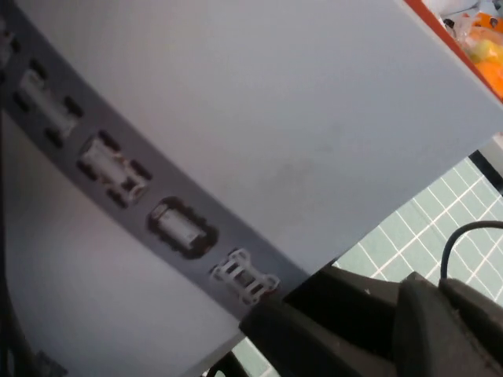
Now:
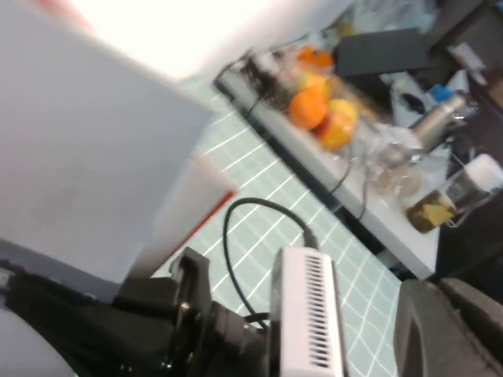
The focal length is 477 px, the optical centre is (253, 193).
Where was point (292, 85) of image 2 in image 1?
[470, 54]
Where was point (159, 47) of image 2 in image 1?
out of view
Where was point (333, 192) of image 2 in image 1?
out of view
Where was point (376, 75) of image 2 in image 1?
out of view
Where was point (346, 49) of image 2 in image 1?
out of view
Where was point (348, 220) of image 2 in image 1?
out of view
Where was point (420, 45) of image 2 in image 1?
out of view
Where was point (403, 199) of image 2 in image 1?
out of view
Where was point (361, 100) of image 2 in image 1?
out of view
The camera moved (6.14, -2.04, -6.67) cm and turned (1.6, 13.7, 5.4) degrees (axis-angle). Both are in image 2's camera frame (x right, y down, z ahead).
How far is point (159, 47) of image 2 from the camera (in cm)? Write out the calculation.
Match in image 1: out of view, so can't triangulate
Depth ~ 67.8 cm
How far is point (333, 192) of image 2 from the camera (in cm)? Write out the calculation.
Match in image 1: out of view, so can't triangulate
Depth ~ 94.4 cm
